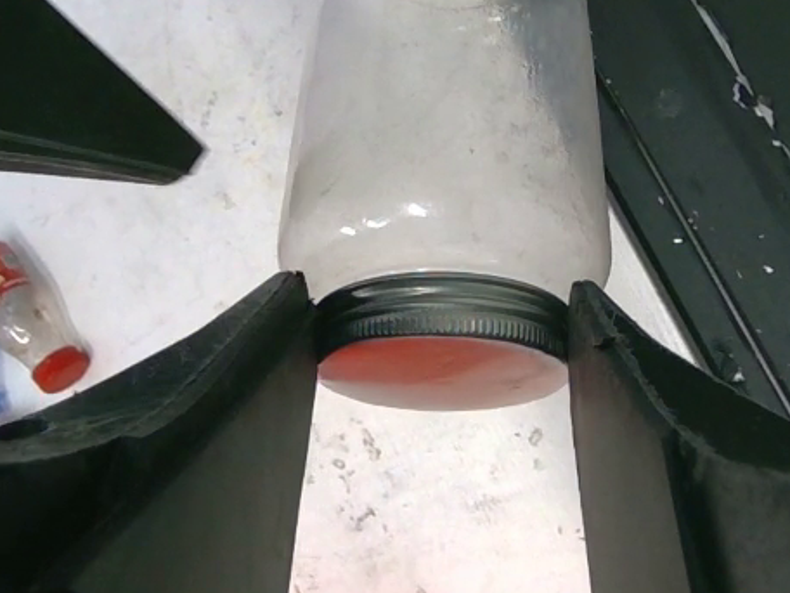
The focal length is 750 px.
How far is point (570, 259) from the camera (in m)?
0.144
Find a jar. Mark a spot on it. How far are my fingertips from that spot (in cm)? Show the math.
Where the fingertips would meet: pixel (439, 294), depth ≈ 14.9 cm
Jar: pixel (446, 189), depth ≈ 13.7 cm
Forward = object depth − fingertip depth = 13.7 − 14.9 = -1.2 cm
Right of the fingertips ≈ 0.2 cm
Down from the fingertips ≈ -2.0 cm
Distance = √(forward² + right² + down²) = √((-1.2)² + 0.2² + (-2.0)²) = 2.3 cm
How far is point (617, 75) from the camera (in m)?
0.409
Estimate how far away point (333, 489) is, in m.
0.521
